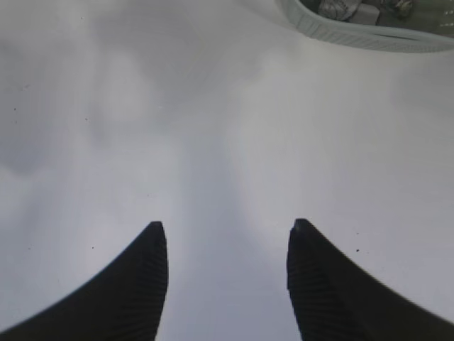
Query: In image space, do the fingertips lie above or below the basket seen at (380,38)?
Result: Below
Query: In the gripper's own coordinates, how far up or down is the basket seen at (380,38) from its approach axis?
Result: Up by 0.050 m
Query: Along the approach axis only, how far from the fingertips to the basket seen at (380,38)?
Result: Approx. 0.123 m
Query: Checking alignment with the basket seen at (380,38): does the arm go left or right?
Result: Right
